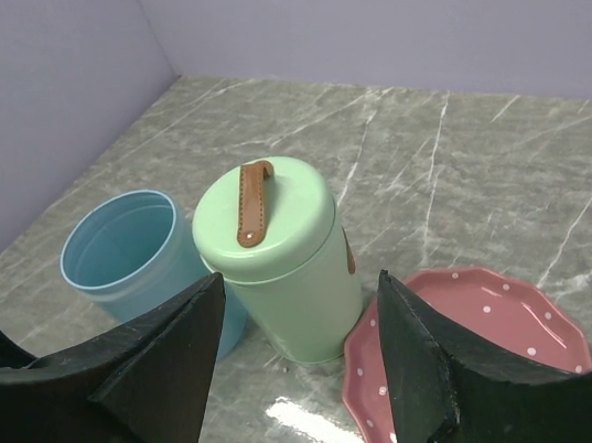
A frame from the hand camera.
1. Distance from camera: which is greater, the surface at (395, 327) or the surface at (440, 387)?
the surface at (395, 327)
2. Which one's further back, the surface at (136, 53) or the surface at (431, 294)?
the surface at (136, 53)
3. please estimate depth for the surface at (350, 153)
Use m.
0.584m
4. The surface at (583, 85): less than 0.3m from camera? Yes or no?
no
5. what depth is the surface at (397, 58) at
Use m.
0.626m
